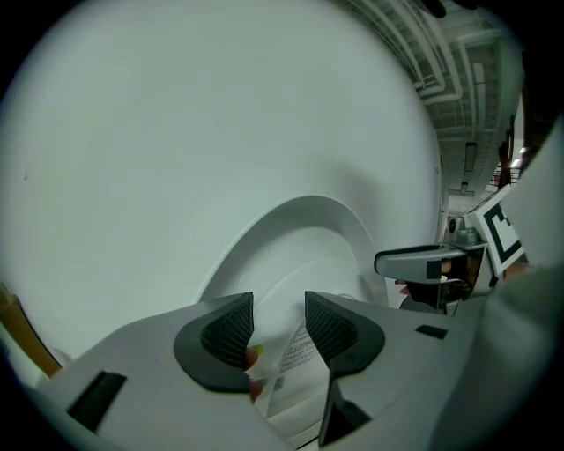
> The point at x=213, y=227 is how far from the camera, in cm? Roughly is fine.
About 16cm.
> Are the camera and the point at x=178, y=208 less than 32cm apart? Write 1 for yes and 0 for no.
1
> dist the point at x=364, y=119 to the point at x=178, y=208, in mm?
About 505mm.
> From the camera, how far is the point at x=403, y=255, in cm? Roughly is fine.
About 11cm.
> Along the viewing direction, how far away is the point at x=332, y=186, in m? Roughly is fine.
About 0.27m.
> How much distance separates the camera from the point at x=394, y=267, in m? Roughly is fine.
About 0.11m.
